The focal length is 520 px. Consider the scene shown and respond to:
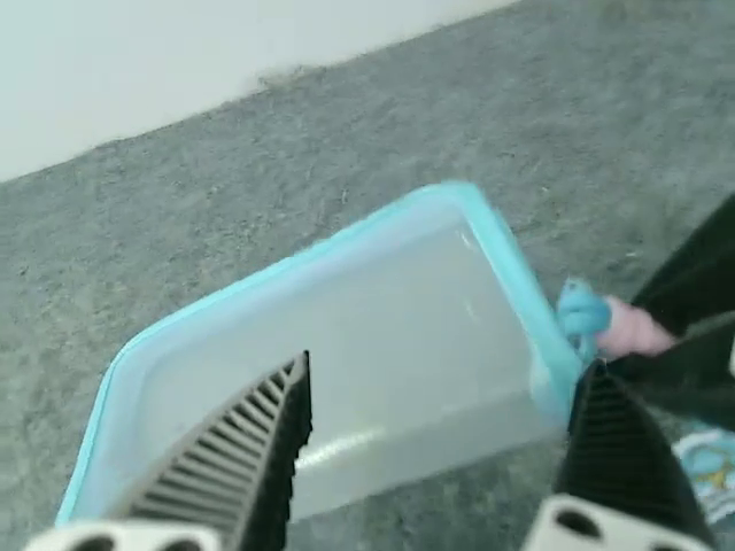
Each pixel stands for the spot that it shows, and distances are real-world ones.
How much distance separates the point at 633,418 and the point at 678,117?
0.263 meters

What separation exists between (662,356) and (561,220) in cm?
13.6

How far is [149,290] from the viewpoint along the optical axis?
0.982 feet

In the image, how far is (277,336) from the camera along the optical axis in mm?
236

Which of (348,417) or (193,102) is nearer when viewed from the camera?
(348,417)

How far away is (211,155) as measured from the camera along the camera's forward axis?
0.369 metres

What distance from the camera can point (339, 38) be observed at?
16.29 inches

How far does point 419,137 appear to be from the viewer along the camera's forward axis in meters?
0.338

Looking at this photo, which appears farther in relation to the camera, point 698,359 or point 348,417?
point 348,417

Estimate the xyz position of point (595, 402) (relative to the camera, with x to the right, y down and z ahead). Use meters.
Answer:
(0.047, 0.026, 0.106)

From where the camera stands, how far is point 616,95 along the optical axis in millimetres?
322

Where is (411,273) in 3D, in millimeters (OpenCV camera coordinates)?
(22, -1, 243)

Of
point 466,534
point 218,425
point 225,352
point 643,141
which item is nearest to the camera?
point 218,425

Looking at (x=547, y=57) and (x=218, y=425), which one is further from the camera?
(x=547, y=57)

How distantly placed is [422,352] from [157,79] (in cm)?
30.5

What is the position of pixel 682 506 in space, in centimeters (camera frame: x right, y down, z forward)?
(4.8, 3.5, 7.8)

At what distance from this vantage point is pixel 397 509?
0.204m

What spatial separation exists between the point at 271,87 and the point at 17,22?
173 millimetres

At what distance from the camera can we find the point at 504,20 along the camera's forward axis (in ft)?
1.332

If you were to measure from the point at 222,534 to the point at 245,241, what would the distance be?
0.246 metres

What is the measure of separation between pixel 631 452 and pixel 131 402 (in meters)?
0.219

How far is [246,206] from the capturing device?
32.9 cm

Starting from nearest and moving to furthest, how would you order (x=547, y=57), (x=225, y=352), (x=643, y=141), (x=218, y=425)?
1. (x=218, y=425)
2. (x=225, y=352)
3. (x=643, y=141)
4. (x=547, y=57)
